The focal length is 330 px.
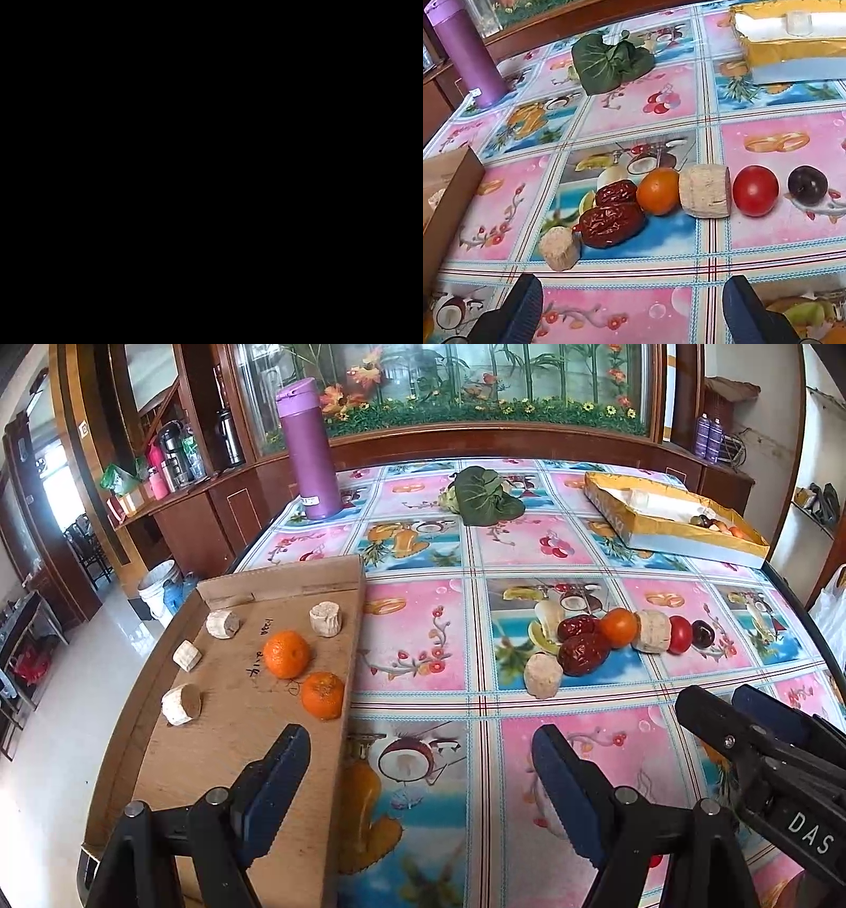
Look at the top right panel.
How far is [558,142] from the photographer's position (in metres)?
0.346

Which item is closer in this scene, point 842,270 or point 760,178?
point 842,270

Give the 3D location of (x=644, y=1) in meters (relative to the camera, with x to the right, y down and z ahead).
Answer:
(0.039, -0.654, 1.162)

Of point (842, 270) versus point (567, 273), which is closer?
point (842, 270)

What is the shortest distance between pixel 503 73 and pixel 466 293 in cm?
52.4

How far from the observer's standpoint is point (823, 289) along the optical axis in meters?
0.151

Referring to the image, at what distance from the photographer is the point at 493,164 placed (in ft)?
1.191

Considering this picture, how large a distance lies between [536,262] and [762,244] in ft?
0.514

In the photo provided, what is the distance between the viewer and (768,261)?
0.579ft

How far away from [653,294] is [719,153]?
0.126 meters

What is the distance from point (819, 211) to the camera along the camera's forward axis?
0.189m

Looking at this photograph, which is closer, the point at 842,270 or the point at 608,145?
the point at 842,270

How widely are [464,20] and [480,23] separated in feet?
3.638

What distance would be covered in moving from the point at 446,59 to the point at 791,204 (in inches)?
66.65

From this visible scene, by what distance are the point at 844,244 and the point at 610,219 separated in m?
0.148

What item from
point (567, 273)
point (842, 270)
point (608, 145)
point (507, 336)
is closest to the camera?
point (507, 336)

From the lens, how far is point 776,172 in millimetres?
225

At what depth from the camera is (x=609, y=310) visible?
18.5 cm

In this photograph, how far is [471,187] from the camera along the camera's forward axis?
12.83 inches

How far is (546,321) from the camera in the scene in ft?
0.623

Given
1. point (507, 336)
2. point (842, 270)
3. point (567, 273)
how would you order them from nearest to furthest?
point (507, 336), point (842, 270), point (567, 273)

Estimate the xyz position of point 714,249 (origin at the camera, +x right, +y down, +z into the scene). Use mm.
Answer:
(49, 47, 195)

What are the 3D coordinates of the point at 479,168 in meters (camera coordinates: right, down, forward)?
(-0.174, -0.006, 0.346)
